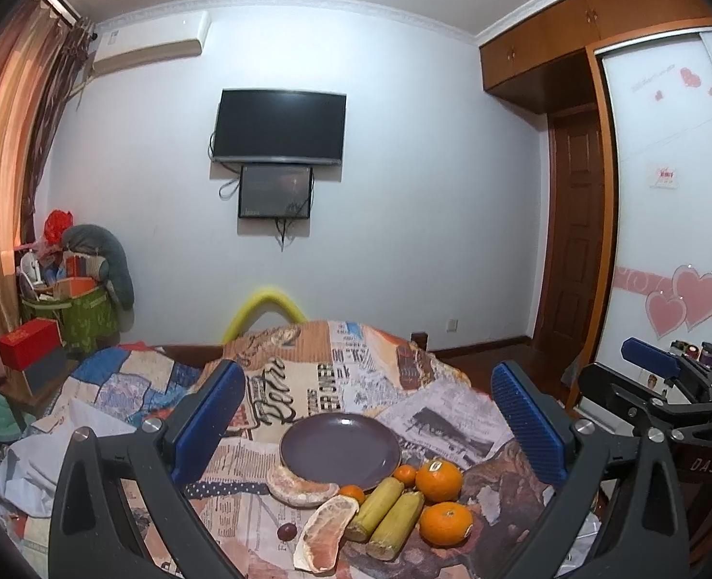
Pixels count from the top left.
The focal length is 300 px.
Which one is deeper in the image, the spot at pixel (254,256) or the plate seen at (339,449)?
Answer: the spot at pixel (254,256)
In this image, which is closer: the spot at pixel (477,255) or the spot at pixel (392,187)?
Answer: the spot at pixel (392,187)
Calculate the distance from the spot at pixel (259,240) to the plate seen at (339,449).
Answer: 1.36 meters
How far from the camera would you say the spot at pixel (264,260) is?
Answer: 1.62 meters
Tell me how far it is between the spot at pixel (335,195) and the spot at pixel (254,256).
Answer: 0.58 meters
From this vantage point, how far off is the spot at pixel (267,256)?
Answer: 1.62 meters
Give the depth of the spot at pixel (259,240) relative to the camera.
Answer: 1.59 meters
